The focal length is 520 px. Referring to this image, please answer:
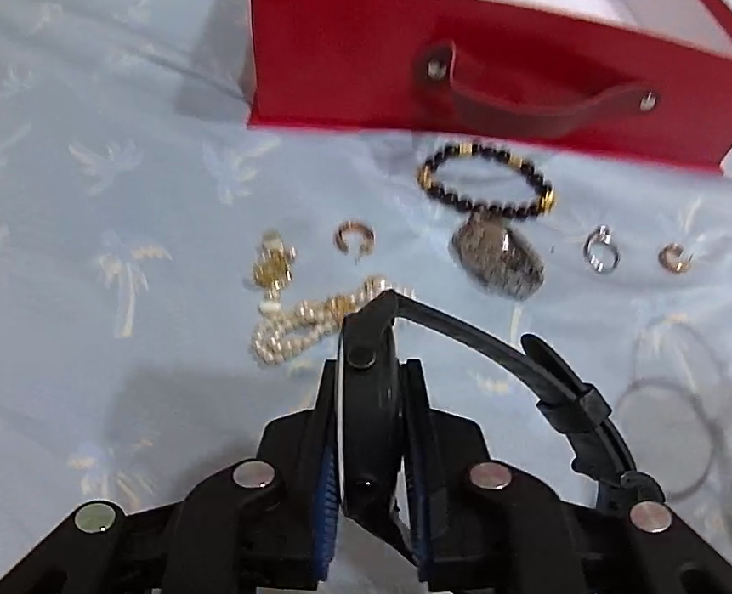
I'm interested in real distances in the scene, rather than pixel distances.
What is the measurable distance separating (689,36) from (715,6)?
38mm

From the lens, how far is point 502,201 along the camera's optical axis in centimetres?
26.9

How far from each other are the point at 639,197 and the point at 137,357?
0.937 ft

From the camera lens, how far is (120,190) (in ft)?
0.820

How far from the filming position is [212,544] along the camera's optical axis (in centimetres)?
6.6

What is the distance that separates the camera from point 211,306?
0.223 meters

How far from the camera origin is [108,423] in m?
0.192

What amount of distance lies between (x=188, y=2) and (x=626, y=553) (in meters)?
0.426

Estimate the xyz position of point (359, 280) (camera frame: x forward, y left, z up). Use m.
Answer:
(0.237, 0.003, 0.008)

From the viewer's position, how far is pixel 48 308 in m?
0.213

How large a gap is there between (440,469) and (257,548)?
34 millimetres

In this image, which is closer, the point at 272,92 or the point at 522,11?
the point at 522,11

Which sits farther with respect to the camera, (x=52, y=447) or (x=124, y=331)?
(x=124, y=331)

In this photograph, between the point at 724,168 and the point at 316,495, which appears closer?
the point at 316,495

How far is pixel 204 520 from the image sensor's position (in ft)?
0.232

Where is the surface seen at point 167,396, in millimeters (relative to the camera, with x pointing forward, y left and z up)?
(201, 81, -42)

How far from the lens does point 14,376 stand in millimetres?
194
